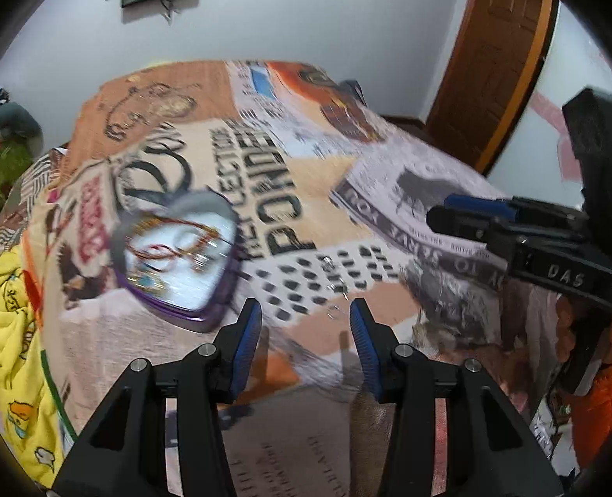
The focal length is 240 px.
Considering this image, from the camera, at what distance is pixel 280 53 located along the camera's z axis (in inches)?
41.28

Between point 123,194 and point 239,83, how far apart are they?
48.2cm

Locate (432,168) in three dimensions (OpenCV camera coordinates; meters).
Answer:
(0.182, -0.114, 0.296)

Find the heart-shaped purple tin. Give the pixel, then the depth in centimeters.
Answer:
(177, 262), 14.5 centimeters

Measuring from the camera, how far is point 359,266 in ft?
0.676

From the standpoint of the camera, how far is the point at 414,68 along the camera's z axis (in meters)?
1.363

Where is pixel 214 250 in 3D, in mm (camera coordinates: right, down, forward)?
(-60, 1, 149)

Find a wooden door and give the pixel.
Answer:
(497, 71)

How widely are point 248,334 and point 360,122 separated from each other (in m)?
0.536

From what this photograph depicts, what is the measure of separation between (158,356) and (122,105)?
57.8cm

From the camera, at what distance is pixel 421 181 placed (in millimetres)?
288

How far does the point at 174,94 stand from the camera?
17.25 inches

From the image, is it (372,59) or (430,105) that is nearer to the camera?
(372,59)

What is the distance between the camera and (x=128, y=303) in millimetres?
140

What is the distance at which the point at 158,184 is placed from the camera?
196 mm

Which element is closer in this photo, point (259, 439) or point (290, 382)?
point (259, 439)

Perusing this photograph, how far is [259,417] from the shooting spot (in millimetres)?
112

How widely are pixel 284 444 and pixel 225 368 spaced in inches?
3.20

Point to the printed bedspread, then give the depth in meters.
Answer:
(345,181), 0.248 meters

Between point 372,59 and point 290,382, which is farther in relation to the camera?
point 372,59
